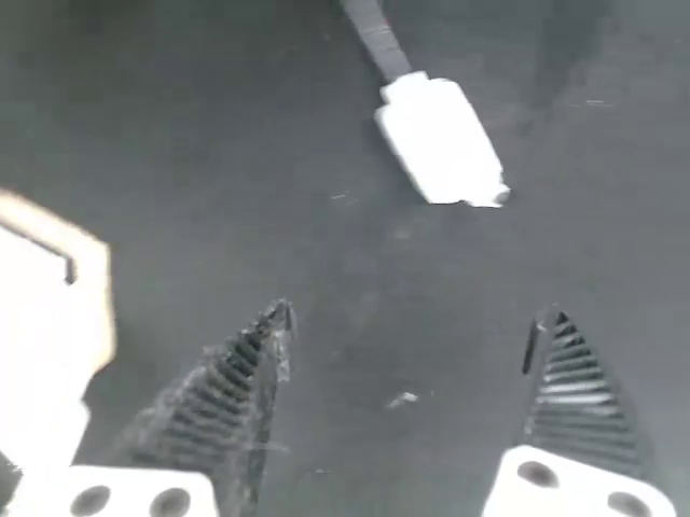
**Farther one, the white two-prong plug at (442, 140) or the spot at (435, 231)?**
the spot at (435, 231)

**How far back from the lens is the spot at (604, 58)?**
24.1 centimetres

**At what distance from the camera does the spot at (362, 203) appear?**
24.2 centimetres

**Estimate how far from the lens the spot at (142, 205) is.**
22.1 centimetres

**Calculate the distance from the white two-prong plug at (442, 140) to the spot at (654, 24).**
12.7 centimetres

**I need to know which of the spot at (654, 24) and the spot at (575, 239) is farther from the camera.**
the spot at (575, 239)

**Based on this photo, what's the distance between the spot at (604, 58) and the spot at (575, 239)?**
9.5 centimetres

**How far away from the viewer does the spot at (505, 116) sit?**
24.2 centimetres

